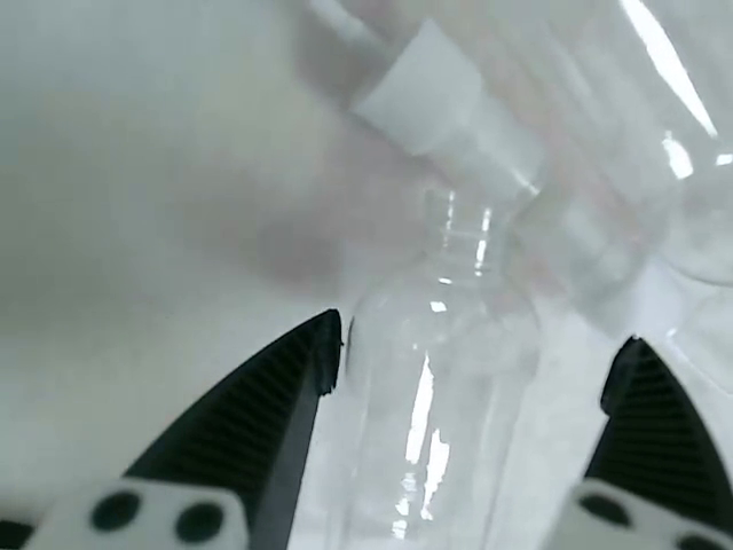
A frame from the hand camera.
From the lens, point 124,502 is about 73 millimeters away.
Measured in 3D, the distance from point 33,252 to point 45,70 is 43 millimeters.
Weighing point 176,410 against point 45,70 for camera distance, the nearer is point 45,70.
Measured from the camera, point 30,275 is 128 millimeters away.
